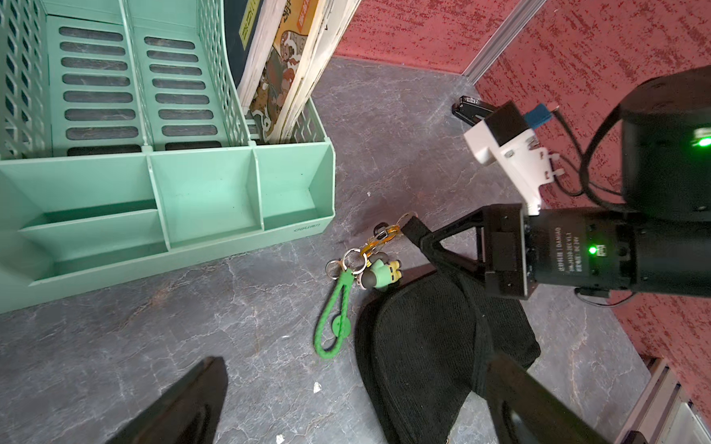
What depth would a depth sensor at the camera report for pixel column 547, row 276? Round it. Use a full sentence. Seen from the camera, pixel column 547, row 276 lies at a depth of 0.20 meters.
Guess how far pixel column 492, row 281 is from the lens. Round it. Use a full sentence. From the lens, pixel column 492, row 281 is about 0.21 meters away.
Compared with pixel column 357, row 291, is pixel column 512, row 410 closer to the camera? yes
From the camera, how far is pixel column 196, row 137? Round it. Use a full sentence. Pixel column 196, row 137 appears at a camera distance of 0.32 meters.
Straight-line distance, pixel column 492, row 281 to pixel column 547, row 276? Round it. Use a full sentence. The distance of pixel column 492, row 281 from pixel column 547, row 276 is about 0.04 meters.
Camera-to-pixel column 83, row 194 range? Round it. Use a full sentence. Along the camera's viewing axis, pixel column 83, row 194 is 0.21 meters out.
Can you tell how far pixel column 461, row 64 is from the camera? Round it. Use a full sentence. The depth of pixel column 461, row 64 is 0.72 meters.
